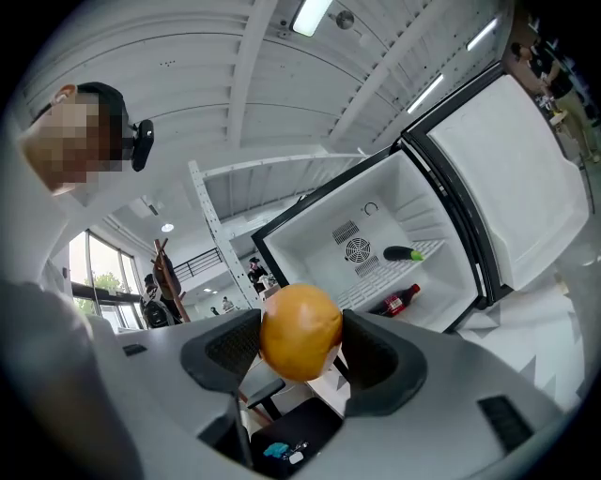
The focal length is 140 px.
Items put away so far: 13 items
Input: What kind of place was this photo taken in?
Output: A large white indoor space
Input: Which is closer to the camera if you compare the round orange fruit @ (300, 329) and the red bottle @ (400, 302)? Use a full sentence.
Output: Depth-wise, of the round orange fruit @ (300, 329) and the red bottle @ (400, 302), the nearer is the round orange fruit.
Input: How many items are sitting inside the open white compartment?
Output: Two items
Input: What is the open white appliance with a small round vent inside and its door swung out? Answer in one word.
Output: Fridge
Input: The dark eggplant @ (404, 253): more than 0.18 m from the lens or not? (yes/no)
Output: Yes
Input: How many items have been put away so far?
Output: So far, 13 items have been put away.
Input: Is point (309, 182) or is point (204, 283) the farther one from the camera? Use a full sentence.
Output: In terms of distance to the camera, between point (309, 182) and point (204, 283) the larger belongs to point (204, 283).
